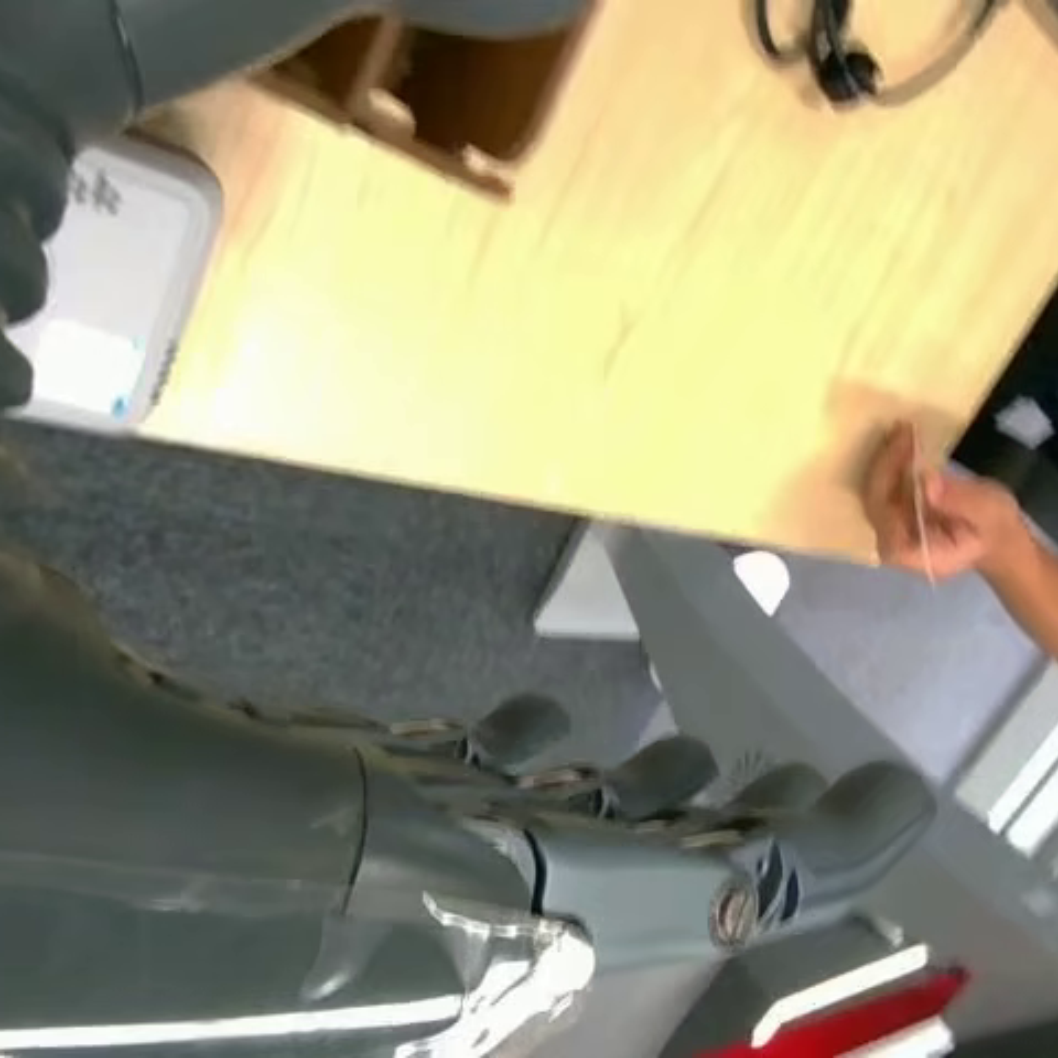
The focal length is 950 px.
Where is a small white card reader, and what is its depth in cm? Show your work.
Location: (113, 283)
Edge pixels: (63, 421), (166, 146)
Apparent size = √((166 − 63)² + (421 − 146)²) = 294 px
True size ≈ 8.3 cm
Depth = focal length × true size ÷ apparent size = 950 × 8.3 ÷ 294 = 26.8 cm
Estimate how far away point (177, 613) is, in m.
1.186
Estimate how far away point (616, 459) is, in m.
0.445
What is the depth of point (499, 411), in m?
0.394
